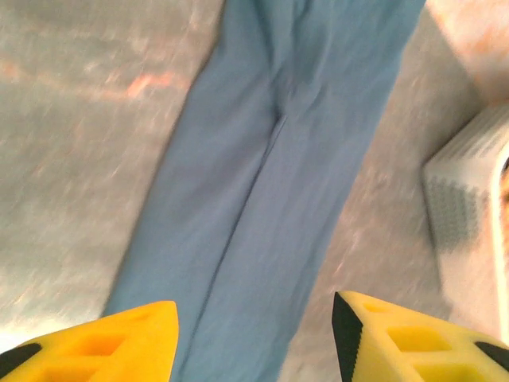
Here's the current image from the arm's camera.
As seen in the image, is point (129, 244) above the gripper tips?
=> yes
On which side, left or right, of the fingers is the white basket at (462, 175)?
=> right
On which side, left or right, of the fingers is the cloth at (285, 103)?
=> right
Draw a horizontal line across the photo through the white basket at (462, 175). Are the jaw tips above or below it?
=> below
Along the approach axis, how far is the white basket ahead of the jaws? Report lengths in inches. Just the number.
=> 11
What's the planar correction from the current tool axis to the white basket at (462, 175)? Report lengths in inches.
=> 10 right and 3 down
